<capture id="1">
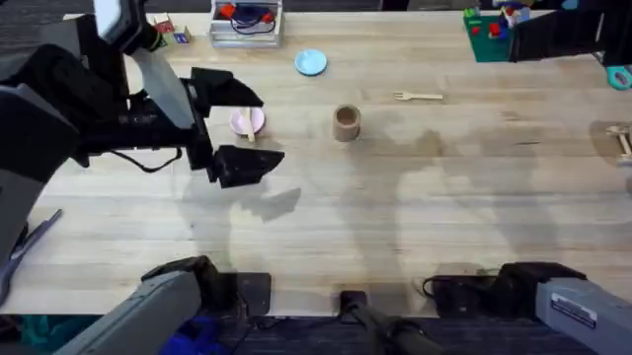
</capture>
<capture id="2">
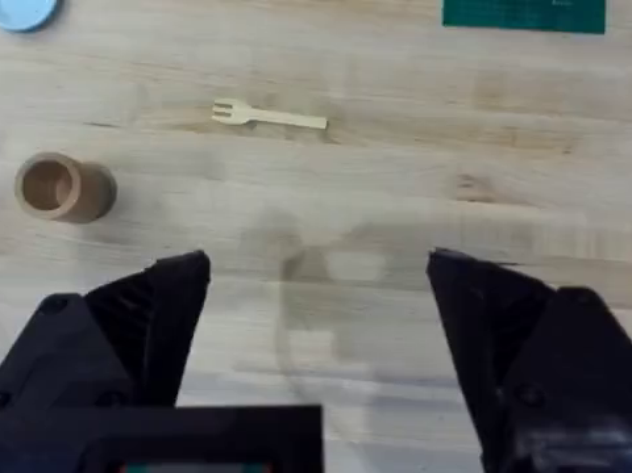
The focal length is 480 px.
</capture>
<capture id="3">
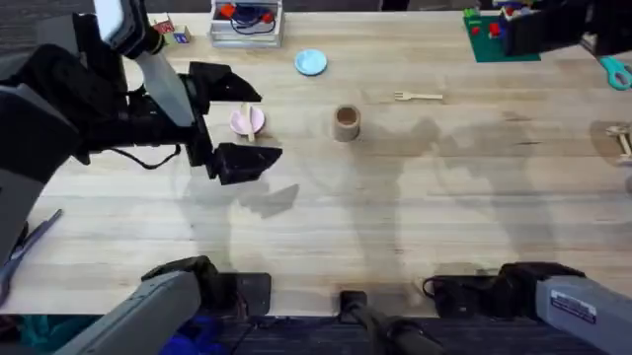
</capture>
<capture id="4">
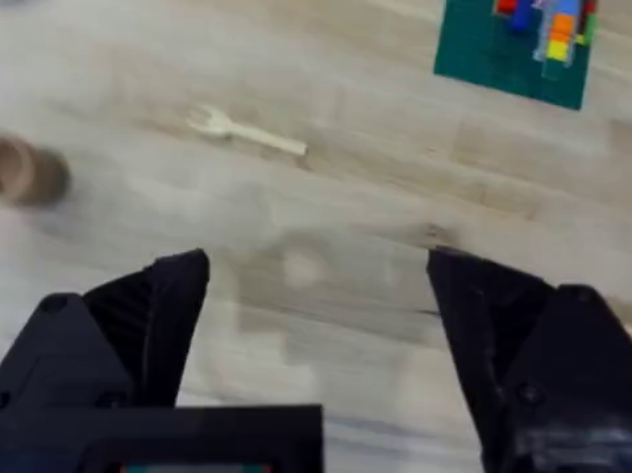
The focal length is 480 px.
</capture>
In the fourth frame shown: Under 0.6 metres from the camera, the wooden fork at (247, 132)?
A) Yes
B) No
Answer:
A
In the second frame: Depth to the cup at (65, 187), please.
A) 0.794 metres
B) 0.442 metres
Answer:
B
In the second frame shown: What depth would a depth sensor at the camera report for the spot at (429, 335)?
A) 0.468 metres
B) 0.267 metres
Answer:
A
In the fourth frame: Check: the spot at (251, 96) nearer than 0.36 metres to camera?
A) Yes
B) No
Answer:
B
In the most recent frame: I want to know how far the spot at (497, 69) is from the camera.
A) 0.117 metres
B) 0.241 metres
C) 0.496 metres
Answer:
C
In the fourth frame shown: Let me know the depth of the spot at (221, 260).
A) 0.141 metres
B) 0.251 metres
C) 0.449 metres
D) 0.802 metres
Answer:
C
